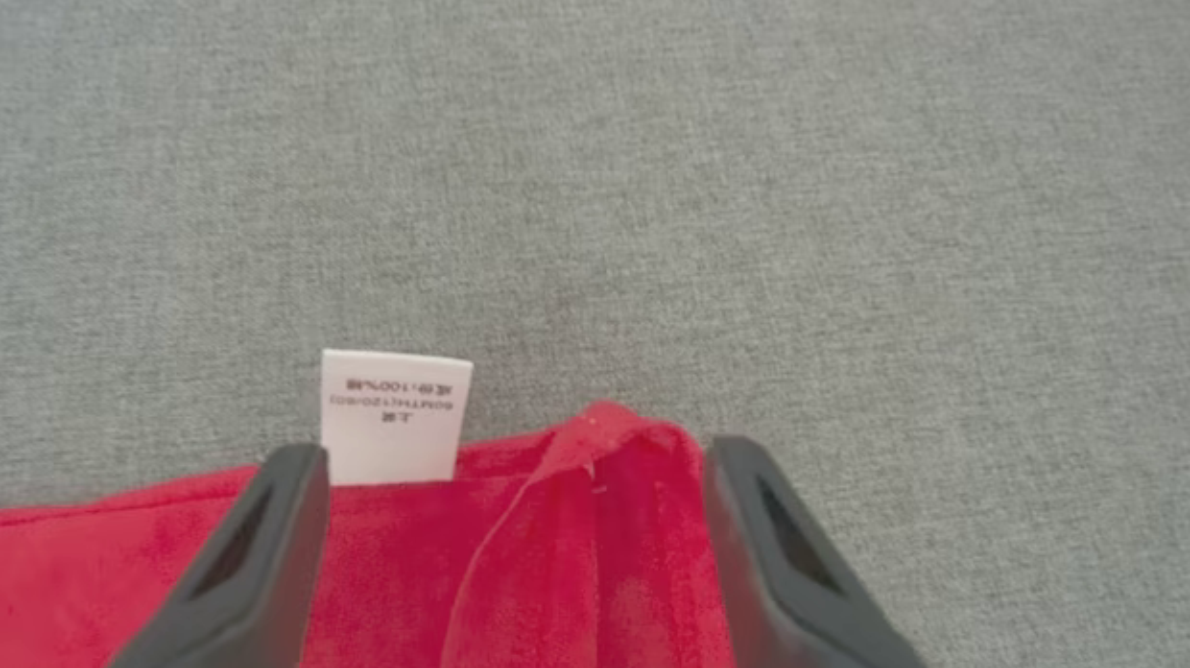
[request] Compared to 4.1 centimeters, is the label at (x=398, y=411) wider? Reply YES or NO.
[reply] NO
